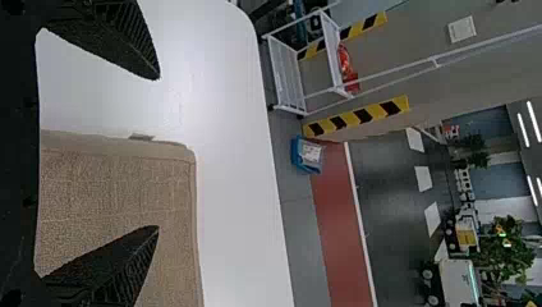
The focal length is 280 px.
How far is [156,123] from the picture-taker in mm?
313

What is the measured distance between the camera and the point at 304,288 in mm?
1805

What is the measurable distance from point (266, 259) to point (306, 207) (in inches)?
65.72

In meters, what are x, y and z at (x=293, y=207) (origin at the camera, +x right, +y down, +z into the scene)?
(0.152, 0.380, 1.896)

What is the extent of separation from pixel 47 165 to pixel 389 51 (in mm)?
2008

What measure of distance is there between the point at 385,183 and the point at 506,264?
5.347 meters

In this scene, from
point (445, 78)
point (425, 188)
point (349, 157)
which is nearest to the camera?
point (445, 78)

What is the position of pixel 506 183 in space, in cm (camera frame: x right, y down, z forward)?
(1008.5, 133.8, 1172.2)

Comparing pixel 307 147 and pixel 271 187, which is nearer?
pixel 271 187

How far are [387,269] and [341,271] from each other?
1294 mm

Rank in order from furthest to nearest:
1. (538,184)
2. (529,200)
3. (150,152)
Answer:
1. (529,200)
2. (538,184)
3. (150,152)

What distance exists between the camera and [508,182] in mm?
11703

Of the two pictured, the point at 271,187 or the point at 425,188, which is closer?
the point at 271,187

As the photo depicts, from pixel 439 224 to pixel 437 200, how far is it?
0.958 m

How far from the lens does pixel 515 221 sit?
800.7 cm

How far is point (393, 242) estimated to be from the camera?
3.606 m

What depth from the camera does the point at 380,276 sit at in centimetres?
297.1

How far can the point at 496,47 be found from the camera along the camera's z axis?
1.492 m

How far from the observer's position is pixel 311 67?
2192mm

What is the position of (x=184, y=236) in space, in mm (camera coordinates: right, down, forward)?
(-93, 90, 297)

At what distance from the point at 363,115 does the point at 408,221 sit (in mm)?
3325

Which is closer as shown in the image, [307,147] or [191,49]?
[191,49]

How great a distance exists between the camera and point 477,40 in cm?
155.3
